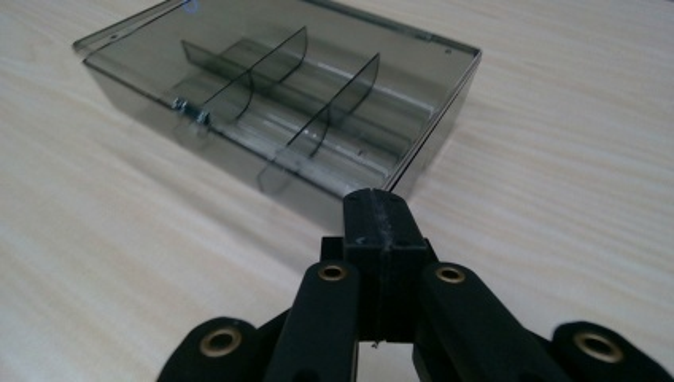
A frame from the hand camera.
(1) Please verify whether the lens is less than 10 cm from the point at (x=42, y=239). Answer yes or no.
Solution: no
(2) What is the distance between the camera and the point at (x=40, y=85)?
Solution: 24.8 cm
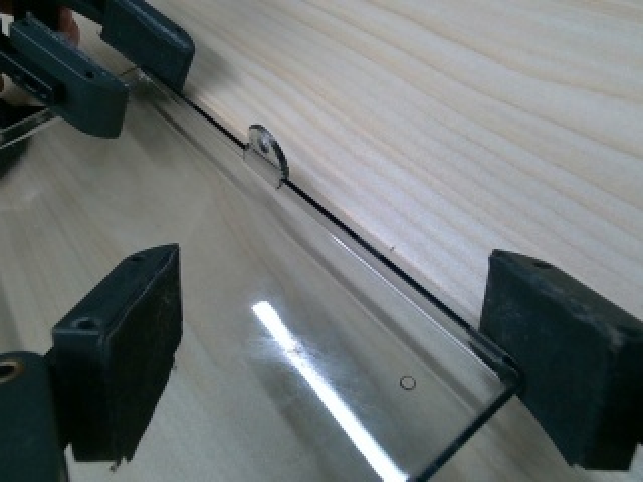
(3) Please verify whether the lens is less than 5 cm from the point at (x=499, y=410). Answer yes or no.
Solution: no
(4) What is the distance between the camera and the point at (x=617, y=292)?
Solution: 10.8 cm
